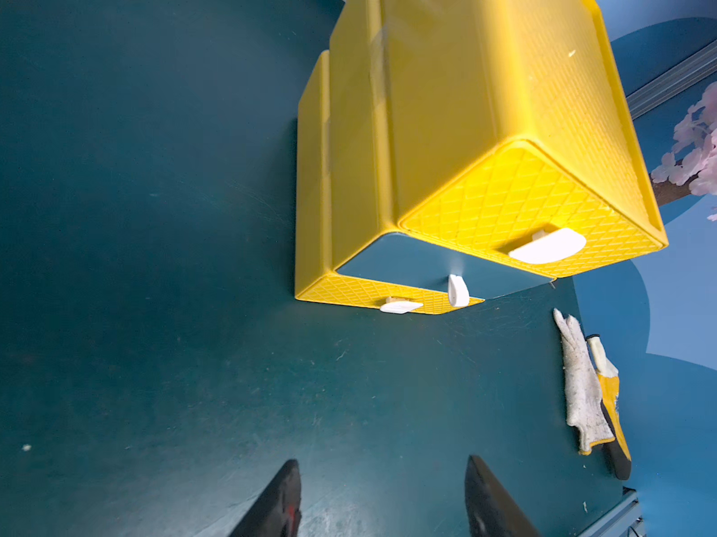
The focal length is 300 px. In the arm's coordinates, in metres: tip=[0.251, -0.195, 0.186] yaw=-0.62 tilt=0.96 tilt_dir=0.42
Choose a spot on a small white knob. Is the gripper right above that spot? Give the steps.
Small white knob: pixel (459, 295)
Where the gripper would land: (250, 418)
Offset right in the image ≈ 0.117 m
Offset up in the image ≈ 0.084 m
Image right, in the arm's axes = (cos(yaw), sin(yaw)) = (cos(-0.62), sin(-0.62)) = (0.814, -0.581)
Image up, in the arm's axes = (-sin(yaw), cos(yaw)) = (0.581, 0.814)
Move = offset right · image right + offset up · image up = 0.117 · (0.814, -0.581) + 0.084 · (0.581, 0.814) = (0.144, 0.000) m
New position = tip + move = (0.251, -0.195) + (0.144, 0.000) = (0.395, -0.195) m
Distance to move = √(0.144² + 0.000²) = 0.144 m
Lined up (within 0.02 m)? 0.144 ≥ 0.02, so no
